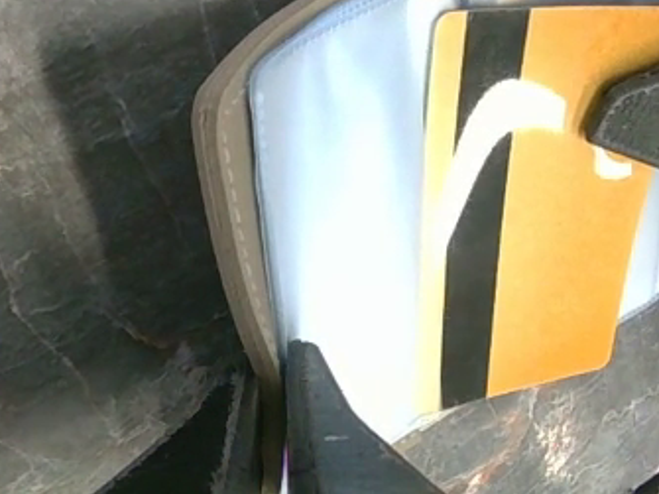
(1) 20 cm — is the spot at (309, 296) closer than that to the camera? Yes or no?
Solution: Yes.
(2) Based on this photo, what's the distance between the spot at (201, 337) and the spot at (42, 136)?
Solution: 4.6 cm.
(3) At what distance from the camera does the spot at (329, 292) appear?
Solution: 15.1 cm.
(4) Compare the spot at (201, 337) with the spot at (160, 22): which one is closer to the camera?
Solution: The spot at (160, 22).
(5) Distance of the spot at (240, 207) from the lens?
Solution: 13.4 cm.
